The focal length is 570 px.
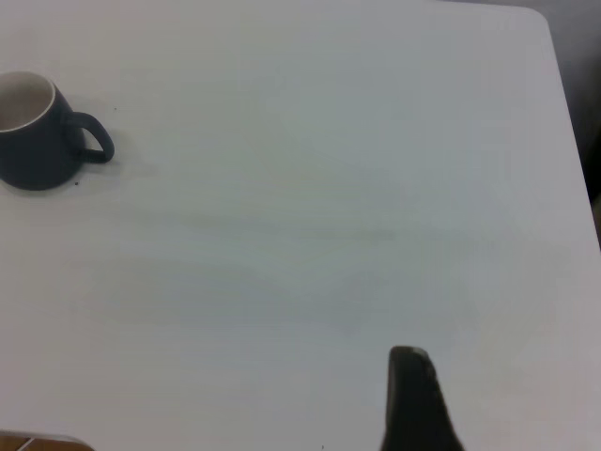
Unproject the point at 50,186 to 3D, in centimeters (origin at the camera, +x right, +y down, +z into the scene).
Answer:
(-24.6, -4.4, 57.9)

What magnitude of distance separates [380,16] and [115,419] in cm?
56.1

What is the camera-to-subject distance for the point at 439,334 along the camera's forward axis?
503mm

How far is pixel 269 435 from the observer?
45.7cm

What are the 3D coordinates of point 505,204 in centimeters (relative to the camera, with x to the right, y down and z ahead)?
(21.1, -2.6, 57.7)

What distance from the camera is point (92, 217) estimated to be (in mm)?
565

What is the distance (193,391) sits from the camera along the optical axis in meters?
0.475

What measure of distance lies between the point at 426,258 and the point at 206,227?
0.215 metres

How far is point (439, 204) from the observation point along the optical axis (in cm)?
57.7

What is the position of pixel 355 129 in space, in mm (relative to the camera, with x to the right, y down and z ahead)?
(66, -111, 629)

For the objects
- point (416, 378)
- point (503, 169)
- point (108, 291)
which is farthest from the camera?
point (503, 169)

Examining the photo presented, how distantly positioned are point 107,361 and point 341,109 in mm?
361

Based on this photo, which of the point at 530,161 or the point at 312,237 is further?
the point at 530,161

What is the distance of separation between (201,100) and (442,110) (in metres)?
0.272

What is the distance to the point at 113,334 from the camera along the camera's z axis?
1.642 feet

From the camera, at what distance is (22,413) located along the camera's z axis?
465 mm

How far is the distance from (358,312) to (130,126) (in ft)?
1.059

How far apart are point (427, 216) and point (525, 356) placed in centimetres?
15.7

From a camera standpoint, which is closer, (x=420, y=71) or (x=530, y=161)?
(x=530, y=161)

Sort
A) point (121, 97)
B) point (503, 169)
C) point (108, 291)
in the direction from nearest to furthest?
point (108, 291), point (503, 169), point (121, 97)

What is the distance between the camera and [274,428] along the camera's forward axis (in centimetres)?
45.9

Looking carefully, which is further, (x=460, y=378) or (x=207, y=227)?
(x=207, y=227)

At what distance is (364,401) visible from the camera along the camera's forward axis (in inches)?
18.55
